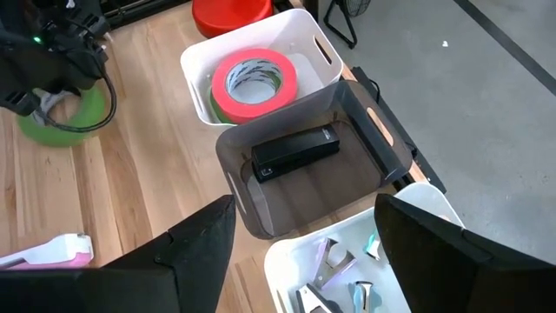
<question>Please report the distance between the lens and pixel <106, 40>. I need it in centimetres.</question>
<answer>Approximately 53.2 cm</answer>
<question>Please report the distance between the lens and pixel <236, 102>. I need it in centimetres.</question>
<answer>Approximately 38.1 cm</answer>
<question>Please report the distance between the lens and pixel <23, 118>. I need it in centimetres.</question>
<answer>Approximately 43.9 cm</answer>
<question>Please report the distance between the lens and pixel <465, 169>. I need it in centimetres.</question>
<answer>Approximately 126.6 cm</answer>
